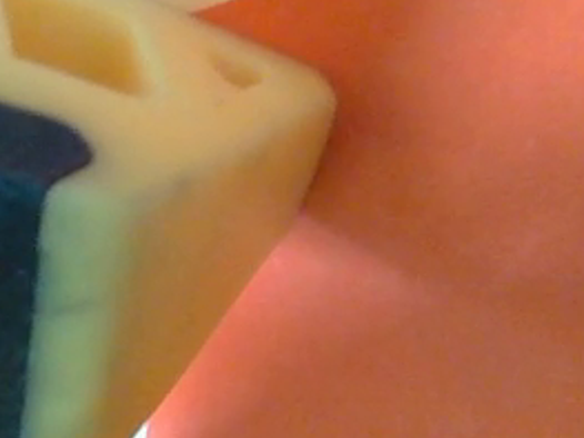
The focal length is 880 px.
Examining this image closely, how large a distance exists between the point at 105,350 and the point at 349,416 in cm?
3.5

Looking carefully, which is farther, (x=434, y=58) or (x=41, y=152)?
(x=434, y=58)

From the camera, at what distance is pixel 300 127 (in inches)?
2.57

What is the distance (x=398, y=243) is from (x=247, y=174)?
0.070 feet

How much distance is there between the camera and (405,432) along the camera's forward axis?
0.078 meters

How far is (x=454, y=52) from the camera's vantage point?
70mm

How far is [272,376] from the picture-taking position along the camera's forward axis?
0.276 feet

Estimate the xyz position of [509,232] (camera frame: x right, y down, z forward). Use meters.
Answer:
(0.016, 0.001, 0.070)

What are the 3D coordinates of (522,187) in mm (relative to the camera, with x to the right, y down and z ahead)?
(17, -2, 69)

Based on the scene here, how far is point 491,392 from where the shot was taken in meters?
0.073

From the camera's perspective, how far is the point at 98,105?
4.6 cm

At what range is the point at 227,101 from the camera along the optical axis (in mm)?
57

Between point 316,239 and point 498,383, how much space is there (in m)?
0.019

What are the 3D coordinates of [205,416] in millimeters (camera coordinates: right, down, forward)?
(-9, 20, 89)

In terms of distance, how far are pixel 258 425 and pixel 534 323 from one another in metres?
0.029

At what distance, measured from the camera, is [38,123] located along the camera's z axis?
1.59 inches

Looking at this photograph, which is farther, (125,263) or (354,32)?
(354,32)

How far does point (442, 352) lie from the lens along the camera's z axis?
0.075 metres

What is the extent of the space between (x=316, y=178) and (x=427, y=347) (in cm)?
1.7
